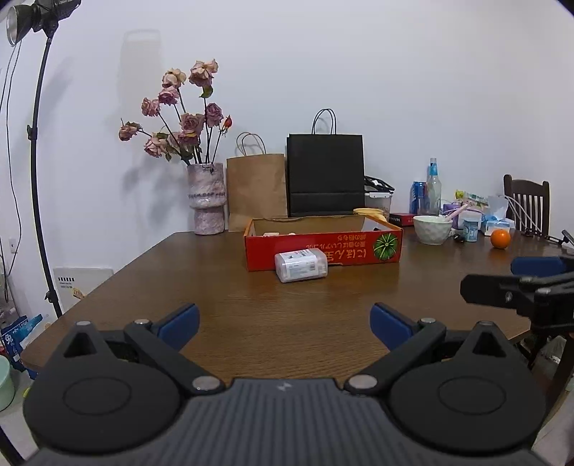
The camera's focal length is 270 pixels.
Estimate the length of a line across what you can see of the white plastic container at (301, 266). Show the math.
True size: about 5.6 cm
Edge pixels: (299, 250), (303, 280)
Apparent size = sqrt((303 - 299)^2 + (280 - 250)^2) = 30 px
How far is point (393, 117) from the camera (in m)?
0.920
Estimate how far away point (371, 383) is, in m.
0.059
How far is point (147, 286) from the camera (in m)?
0.448
